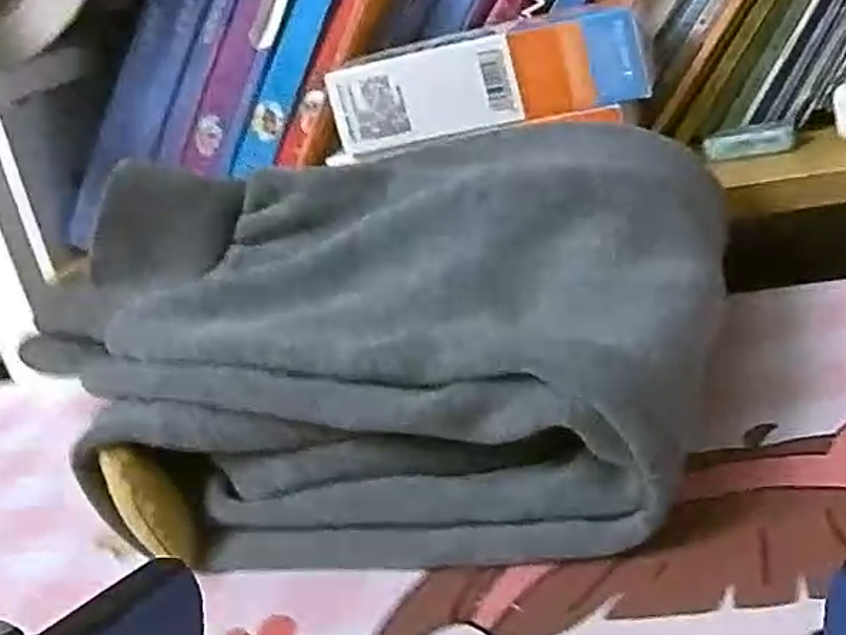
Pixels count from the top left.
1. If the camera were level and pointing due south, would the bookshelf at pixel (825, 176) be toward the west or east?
west
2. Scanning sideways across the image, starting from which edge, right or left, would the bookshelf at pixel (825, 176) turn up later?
left
